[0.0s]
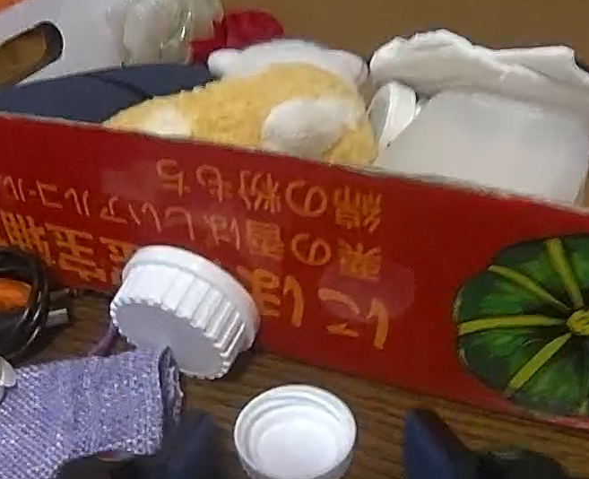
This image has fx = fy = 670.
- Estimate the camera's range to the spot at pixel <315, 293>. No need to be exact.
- 17 cm
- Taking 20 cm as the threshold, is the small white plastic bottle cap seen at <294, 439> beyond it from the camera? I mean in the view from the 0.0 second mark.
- Nope
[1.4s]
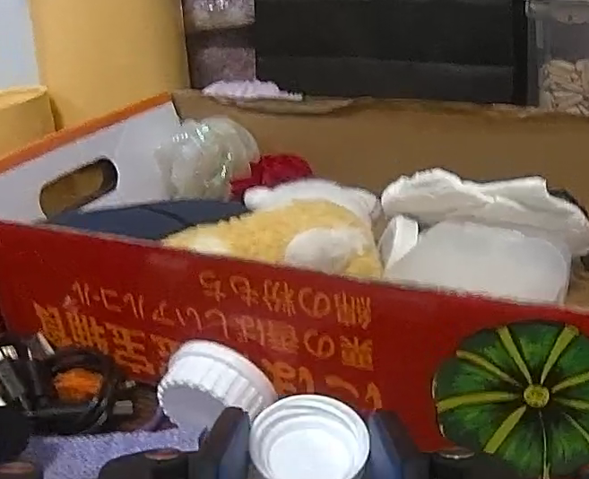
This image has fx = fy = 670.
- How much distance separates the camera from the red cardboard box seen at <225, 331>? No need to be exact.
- 22 cm
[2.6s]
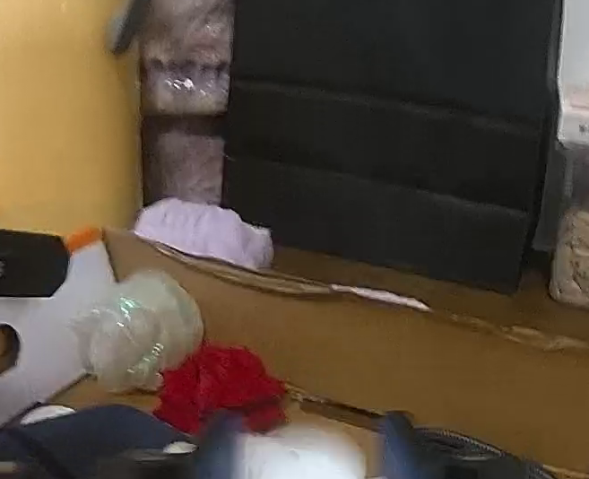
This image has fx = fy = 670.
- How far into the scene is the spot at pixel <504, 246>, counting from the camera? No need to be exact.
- 46 cm
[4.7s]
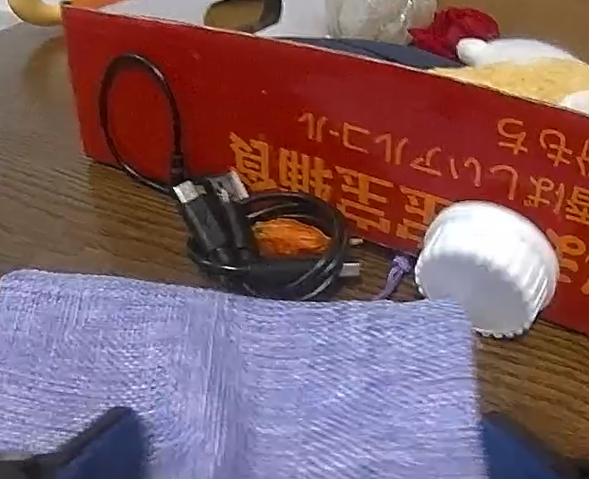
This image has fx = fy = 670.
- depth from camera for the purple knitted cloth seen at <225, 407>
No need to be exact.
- 16 cm
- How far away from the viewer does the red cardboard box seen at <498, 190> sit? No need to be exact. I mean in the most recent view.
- 18 cm
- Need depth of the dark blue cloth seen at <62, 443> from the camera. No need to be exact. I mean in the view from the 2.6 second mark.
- 24 cm
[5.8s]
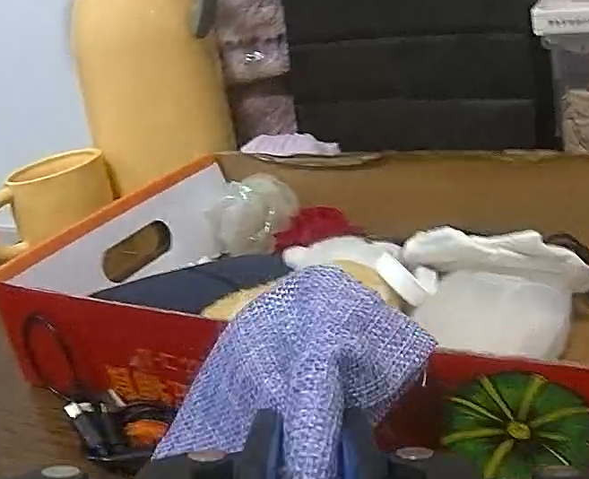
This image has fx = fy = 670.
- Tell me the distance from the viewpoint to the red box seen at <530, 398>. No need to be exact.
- 20 cm
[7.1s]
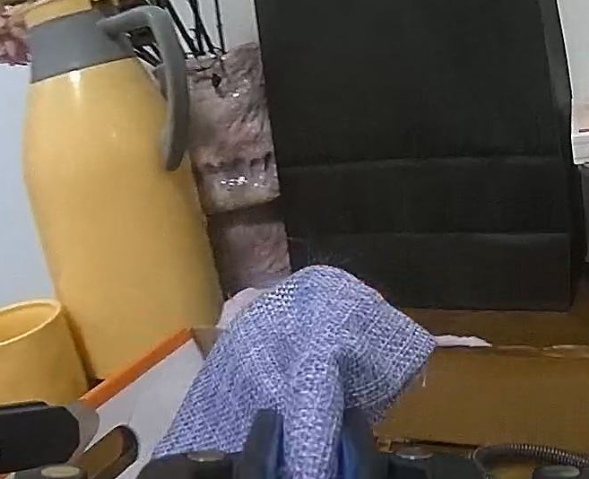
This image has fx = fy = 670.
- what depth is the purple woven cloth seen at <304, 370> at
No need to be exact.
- 15 cm
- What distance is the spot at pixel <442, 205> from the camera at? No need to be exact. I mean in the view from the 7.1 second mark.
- 53 cm
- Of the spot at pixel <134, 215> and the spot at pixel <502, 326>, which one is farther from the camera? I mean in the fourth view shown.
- The spot at pixel <134, 215>
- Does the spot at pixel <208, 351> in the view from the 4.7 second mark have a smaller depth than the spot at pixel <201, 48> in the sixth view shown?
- Yep
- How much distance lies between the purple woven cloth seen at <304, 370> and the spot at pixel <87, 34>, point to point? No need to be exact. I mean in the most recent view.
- 42 cm
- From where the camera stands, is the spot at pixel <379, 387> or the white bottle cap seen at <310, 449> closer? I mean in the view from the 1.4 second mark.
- The white bottle cap seen at <310, 449>
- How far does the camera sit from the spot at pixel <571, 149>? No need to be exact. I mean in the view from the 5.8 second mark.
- 57 cm
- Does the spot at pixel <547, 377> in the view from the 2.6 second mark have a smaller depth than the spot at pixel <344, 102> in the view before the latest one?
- Yep
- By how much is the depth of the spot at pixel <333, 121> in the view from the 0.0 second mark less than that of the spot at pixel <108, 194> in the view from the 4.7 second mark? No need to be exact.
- 6 cm
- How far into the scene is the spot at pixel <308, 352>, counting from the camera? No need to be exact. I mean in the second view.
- 21 cm
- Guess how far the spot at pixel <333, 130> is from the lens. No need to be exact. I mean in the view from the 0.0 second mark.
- 20 cm
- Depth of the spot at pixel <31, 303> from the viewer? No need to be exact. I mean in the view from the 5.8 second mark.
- 33 cm
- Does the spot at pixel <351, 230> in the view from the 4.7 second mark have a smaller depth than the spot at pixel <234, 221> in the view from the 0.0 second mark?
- Nope
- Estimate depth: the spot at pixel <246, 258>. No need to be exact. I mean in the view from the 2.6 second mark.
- 42 cm
